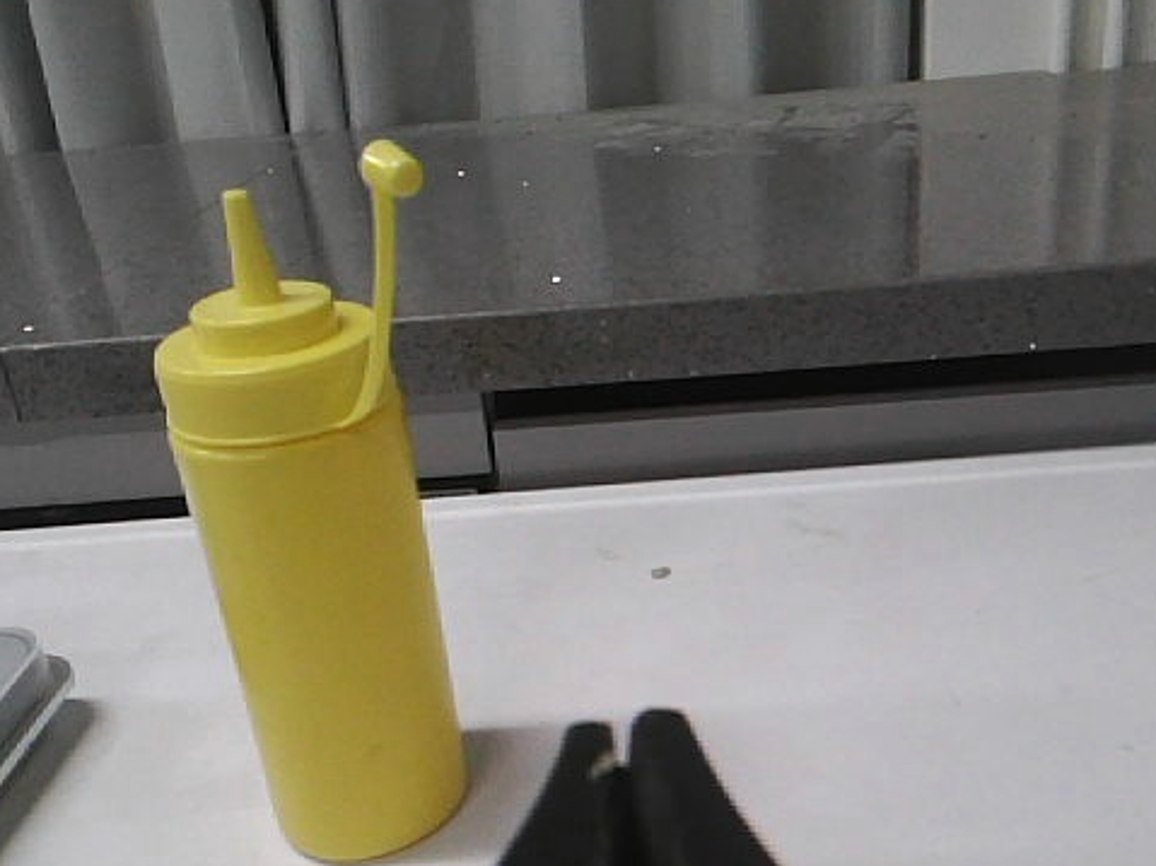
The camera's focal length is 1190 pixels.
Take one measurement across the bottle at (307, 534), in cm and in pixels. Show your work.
Physical span: about 17.9 cm
Edge pixels: (289, 280), (331, 860)
Span in the image = sqrt((331 - 289)^2 + (860 - 280)^2) = 582 px
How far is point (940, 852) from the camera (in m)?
0.358
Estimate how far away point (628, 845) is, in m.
0.089
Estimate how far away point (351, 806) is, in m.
0.365
